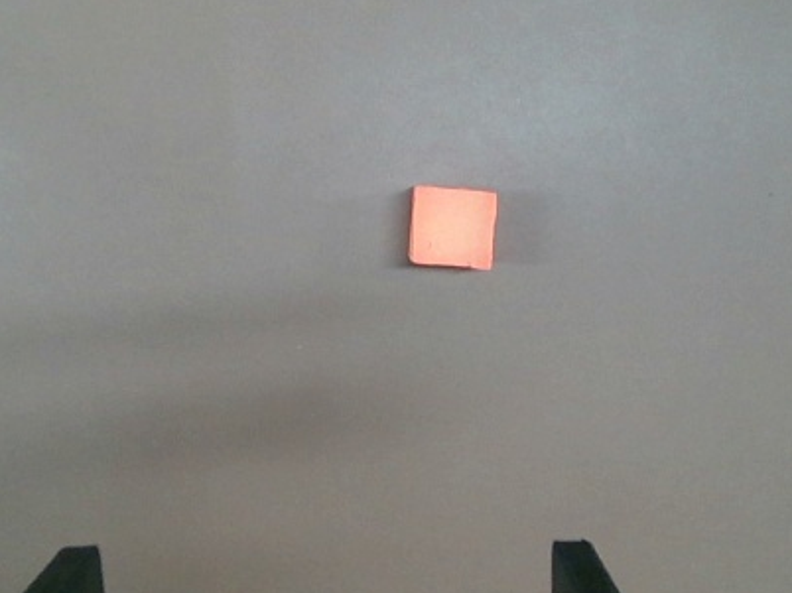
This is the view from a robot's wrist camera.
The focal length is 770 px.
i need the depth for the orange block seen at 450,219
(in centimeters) Approx. 59.3 centimeters.
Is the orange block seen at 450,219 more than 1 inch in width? Yes.
